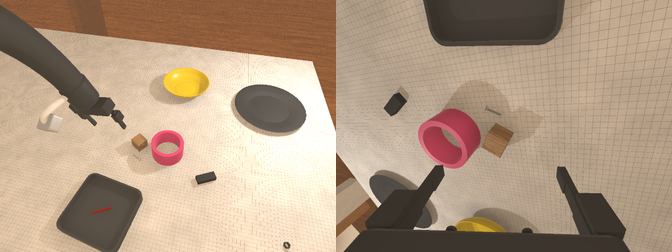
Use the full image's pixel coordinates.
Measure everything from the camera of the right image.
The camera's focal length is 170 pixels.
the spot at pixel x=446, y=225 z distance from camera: 53.6 centimeters
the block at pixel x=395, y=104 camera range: 31.9 centimeters
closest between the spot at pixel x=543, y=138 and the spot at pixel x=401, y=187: the spot at pixel x=543, y=138
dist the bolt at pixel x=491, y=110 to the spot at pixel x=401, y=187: 41.1 centimeters
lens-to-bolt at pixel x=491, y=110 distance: 26.2 centimeters
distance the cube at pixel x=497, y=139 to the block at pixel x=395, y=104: 21.9 centimeters
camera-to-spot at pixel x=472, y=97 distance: 27.0 centimeters
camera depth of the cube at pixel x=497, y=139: 25.0 centimeters
